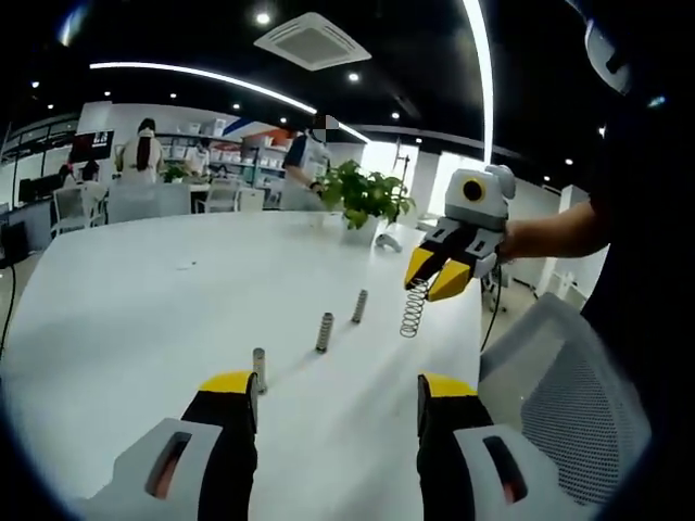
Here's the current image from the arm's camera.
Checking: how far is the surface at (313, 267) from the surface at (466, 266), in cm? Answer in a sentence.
The Euclidean distance from the surface at (313, 267) to the surface at (466, 266) measures 43.8 cm.
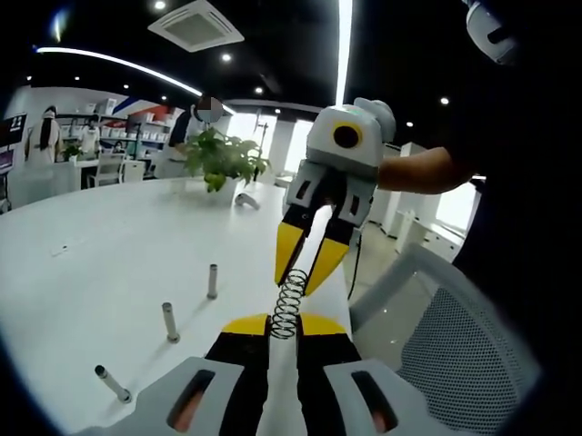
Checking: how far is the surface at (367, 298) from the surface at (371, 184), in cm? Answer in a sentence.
The Euclidean distance from the surface at (367, 298) to the surface at (371, 184) measures 22.1 cm.
